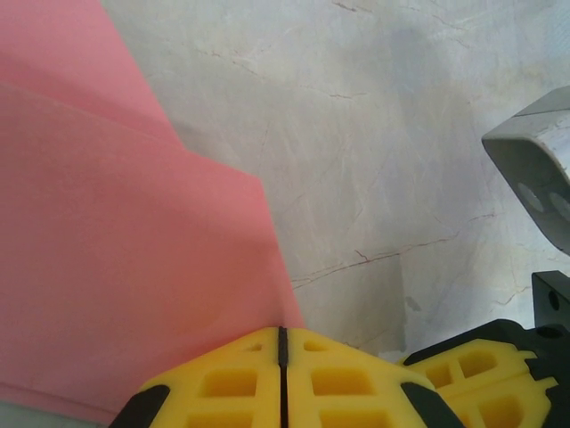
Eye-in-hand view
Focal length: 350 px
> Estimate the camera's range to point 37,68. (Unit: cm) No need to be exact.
I'd say 6 cm.
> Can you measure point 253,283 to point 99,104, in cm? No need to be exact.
Roughly 5 cm in a straight line.
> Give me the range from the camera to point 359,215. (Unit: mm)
114 mm from the camera.
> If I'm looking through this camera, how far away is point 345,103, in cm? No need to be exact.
Roughly 11 cm.
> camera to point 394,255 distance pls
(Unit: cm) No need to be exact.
It's about 13 cm away.
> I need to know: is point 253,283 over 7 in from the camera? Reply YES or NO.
NO.
